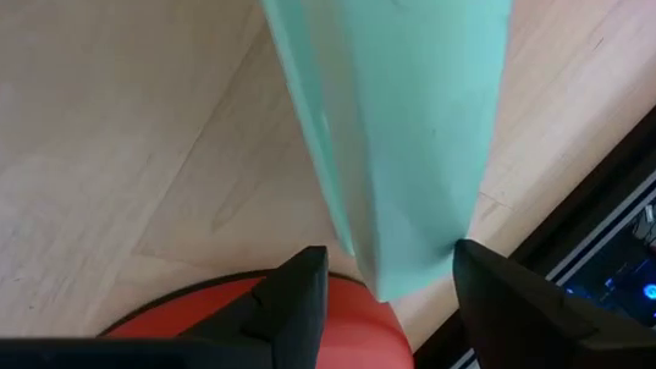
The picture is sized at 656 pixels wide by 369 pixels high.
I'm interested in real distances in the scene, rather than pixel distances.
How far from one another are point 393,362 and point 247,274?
0.247ft

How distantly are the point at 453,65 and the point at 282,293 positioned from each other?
0.051m

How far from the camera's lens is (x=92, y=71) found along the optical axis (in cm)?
9.1

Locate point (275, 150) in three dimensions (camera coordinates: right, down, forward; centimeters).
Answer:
(-1.5, -1.0, 11.7)

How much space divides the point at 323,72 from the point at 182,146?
5.2cm

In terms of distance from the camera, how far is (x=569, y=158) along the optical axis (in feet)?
0.536

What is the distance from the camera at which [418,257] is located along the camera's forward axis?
107 mm

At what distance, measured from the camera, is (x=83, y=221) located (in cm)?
11.0

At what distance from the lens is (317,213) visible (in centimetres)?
13.5

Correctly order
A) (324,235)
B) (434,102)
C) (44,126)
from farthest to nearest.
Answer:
(324,235)
(44,126)
(434,102)

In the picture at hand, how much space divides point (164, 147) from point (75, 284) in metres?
0.053

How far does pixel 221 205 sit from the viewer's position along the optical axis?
0.121 m

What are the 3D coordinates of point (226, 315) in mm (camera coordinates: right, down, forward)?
(-16, 21, 65)

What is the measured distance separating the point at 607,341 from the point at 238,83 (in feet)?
0.306

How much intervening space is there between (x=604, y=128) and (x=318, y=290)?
0.483 ft

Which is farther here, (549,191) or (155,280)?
(549,191)

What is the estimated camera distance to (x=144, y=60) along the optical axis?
3.67 inches

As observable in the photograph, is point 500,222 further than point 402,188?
Yes

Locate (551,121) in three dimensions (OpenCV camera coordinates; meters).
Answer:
(0.087, -0.024, 0.148)

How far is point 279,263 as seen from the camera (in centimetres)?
14.2

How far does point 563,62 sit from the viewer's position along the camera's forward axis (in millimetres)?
133

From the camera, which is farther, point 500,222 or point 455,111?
point 500,222

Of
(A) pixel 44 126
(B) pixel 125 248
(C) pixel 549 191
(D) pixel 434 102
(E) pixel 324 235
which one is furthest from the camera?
(C) pixel 549 191
